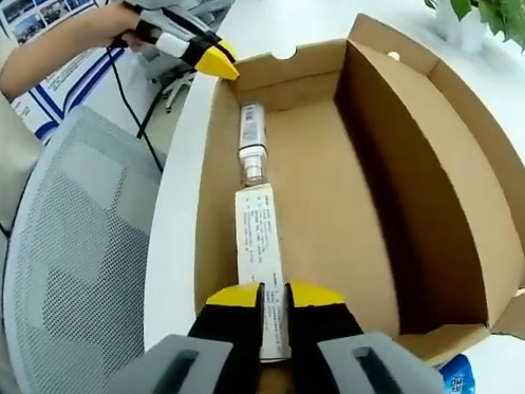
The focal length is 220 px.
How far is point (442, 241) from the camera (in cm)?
11.0
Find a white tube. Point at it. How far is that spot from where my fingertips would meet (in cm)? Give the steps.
Where the fingertips would meet: pixel (292, 275), depth ≈ 12.8 cm
White tube: pixel (252, 130), depth ≈ 24.2 cm
Ahead = object depth - fingertip depth = 24.2 - 12.8 = 11.4 cm
Right of the fingertips ≈ -3.5 cm
Down from the fingertips ≈ -11.6 cm
Distance = sqrt(ahead^2 + right^2 + down^2) = sqrt(11.4^2 + (-3.5)^2 + (-11.6)^2) = 16.6 cm
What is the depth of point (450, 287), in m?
0.095
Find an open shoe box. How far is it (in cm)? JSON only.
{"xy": [443, 179], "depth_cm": 10.7}
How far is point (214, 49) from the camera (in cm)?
19.4
